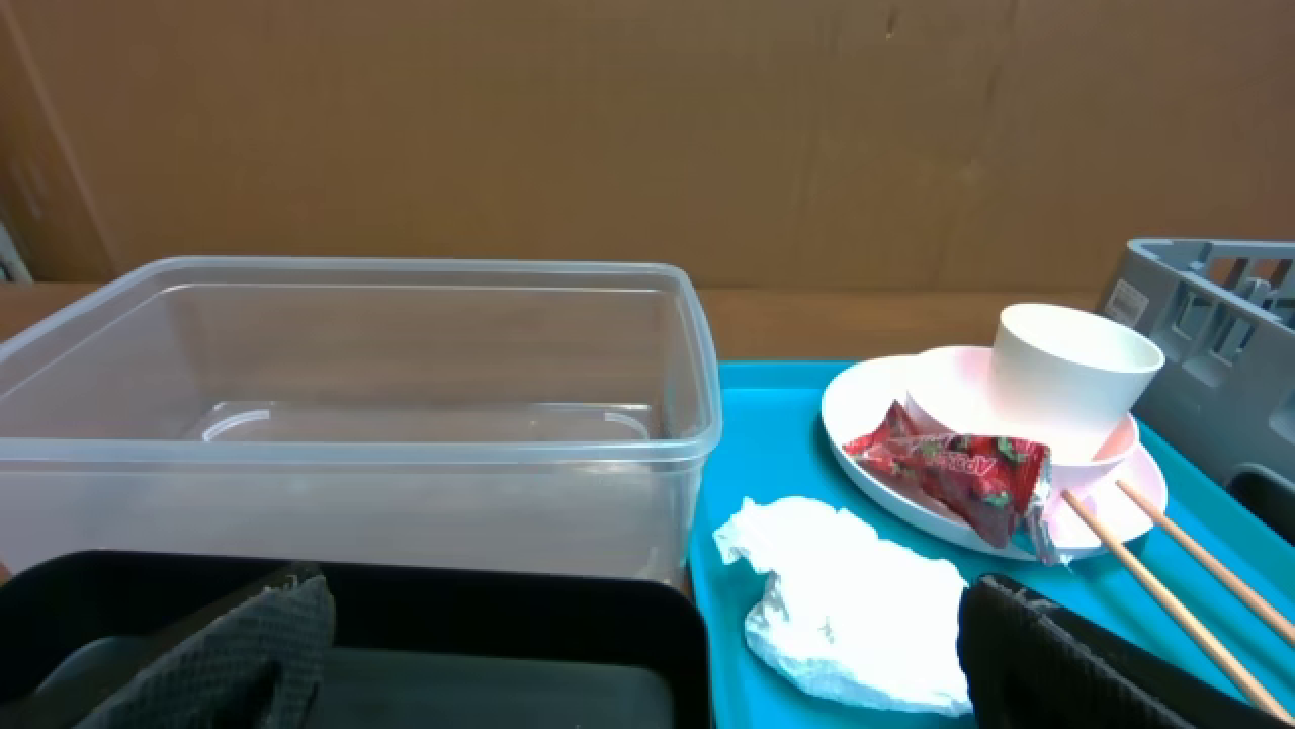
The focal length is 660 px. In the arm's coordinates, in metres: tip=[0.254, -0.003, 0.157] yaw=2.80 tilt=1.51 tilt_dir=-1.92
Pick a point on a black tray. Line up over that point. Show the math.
Black tray: at (405, 649)
Where the gripper would land: below the image
Gap right in the image: about -0.092 m
Gap up in the image: about 0.114 m
Image right, in the arm's axes = (cos(yaw), sin(yaw)) = (cos(2.80), sin(2.80)) = (-0.942, 0.335)
Image up, in the arm's axes = (-sin(yaw), cos(yaw)) = (-0.335, -0.942)
Move = gap right * image right + gap up * image up = -0.092 * (-0.942, 0.335) + 0.114 * (-0.335, -0.942) = (0.048, -0.138) m
New position = tip + move = (0.254, -0.003) + (0.048, -0.138) = (0.302, -0.141) m
Length of the move = sqrt(0.048^2 + (-0.138)^2) = 0.146 m
Lined up to begin with (within 0.02 m)? 0.146 >= 0.02, so no
